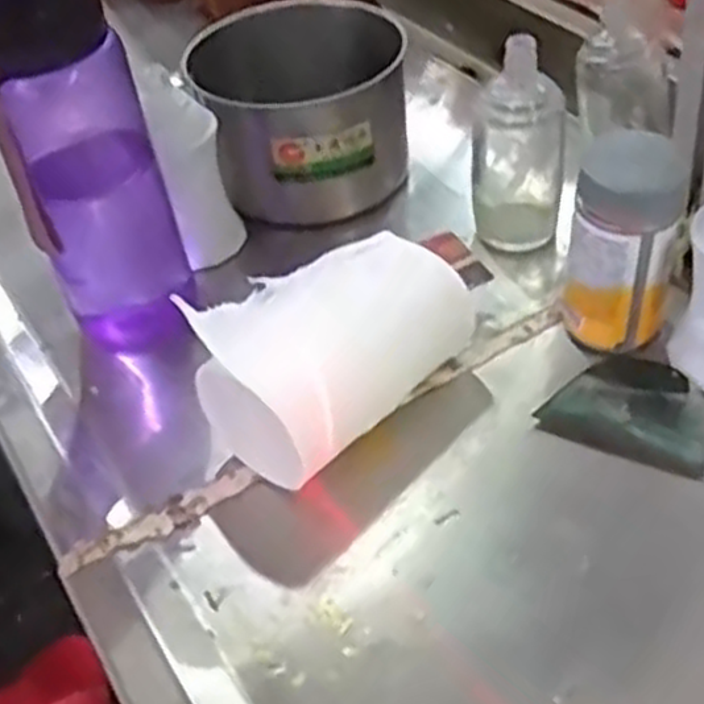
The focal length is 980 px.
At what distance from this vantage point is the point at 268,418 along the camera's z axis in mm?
457

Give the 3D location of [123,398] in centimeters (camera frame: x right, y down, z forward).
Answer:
(-12.9, 2.6, 55.5)

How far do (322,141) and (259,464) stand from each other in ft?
0.71

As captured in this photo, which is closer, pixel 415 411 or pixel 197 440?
pixel 415 411

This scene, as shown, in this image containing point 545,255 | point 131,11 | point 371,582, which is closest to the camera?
point 371,582

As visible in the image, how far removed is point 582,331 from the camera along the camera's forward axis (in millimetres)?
520

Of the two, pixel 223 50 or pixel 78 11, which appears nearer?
pixel 78 11

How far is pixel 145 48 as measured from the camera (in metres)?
0.79

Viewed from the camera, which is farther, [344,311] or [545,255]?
[545,255]

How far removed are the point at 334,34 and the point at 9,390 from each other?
300 millimetres

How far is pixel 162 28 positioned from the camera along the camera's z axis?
84.5cm

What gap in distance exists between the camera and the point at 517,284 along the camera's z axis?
59.3 cm

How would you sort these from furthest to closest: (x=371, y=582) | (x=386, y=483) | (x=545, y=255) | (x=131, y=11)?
(x=131, y=11) → (x=545, y=255) → (x=386, y=483) → (x=371, y=582)

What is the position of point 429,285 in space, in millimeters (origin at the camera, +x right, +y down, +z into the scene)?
(38, -33, 478)

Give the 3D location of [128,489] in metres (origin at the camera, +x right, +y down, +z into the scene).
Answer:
(-0.132, 0.081, 0.582)

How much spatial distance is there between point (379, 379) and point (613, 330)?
0.13 m

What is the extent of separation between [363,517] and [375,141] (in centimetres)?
25.3

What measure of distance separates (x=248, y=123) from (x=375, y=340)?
196 mm

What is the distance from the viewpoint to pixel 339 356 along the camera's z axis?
46.2cm

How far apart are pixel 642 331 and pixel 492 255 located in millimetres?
122

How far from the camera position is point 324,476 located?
1.584 feet

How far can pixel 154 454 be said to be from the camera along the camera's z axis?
59.9 cm

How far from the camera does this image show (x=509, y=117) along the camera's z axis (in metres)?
0.54
